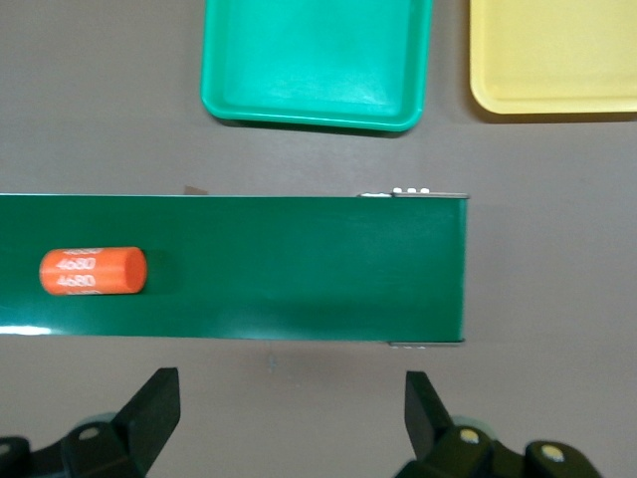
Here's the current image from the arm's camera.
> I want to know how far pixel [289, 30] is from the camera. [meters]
0.45 m
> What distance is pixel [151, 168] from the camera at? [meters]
0.47 m
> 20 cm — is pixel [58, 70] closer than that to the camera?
no
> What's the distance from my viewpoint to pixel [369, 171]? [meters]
0.46 m
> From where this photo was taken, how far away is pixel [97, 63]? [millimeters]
458 mm
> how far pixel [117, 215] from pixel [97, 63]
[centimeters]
21 cm
